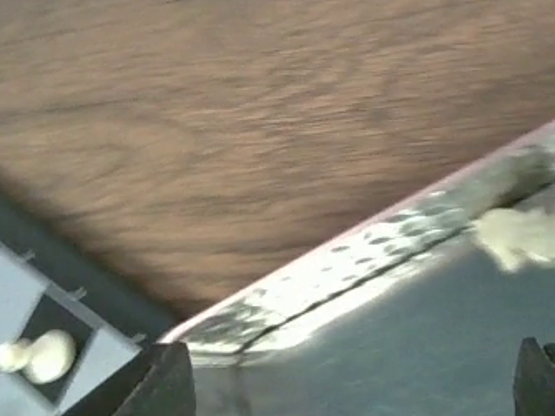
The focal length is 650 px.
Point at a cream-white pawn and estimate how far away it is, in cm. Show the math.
Location: (44, 358)
Edges: (28, 342), (39, 384)
Apparent span = sqrt((39 - 28)^2 + (384 - 342)^2) = 43 px
Physical span ≈ 1.5 cm
Distance from the camera = focal length * physical span / apparent span = 650 * 1.5 / 43 = 22.7 cm
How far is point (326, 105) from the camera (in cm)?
23.3
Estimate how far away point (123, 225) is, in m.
0.251
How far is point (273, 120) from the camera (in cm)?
23.9
